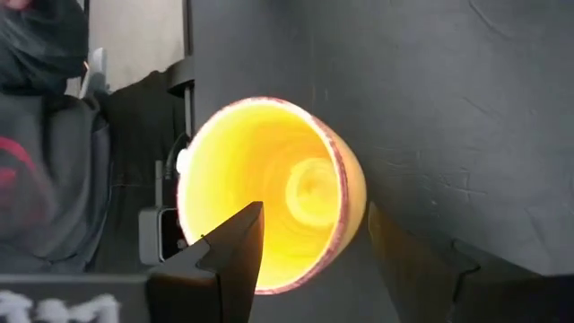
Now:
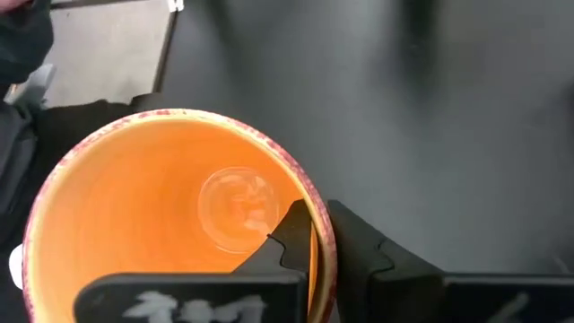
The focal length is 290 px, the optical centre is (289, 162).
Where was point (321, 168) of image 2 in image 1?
[418, 111]
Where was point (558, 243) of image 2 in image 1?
out of view
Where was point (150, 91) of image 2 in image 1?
[183, 55]
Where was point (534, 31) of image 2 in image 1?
out of view
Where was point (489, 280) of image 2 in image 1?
on the gripper
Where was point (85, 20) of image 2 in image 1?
out of view
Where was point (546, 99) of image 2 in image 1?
out of view
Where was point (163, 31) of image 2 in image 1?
out of view
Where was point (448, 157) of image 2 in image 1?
out of view
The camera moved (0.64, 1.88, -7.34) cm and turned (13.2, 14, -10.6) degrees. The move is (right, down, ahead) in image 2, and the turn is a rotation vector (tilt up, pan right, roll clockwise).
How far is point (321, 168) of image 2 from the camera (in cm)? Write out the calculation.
Match in image 1: (418, 111)
Lens distortion: small
Corrected for the turn = (418, 111) rotated by (-13.2, -14, 10.6) degrees = (340, 196)
Parallax in y = 196 - 168 = 28 px
Pixels from centre = 196 - 162 = 34 px
Depth = (focal length * move down - pixels from centre * move ahead) / parallax = (290 * 1.88 - 34 * (-7.34)) / 28 = (545.2 - (-249.56)) / 28 = 794.76 / 28 = 28.4 cm
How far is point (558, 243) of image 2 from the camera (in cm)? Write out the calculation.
Match in image 1: out of view, so can't triangulate
Depth ≈ 23.2 cm
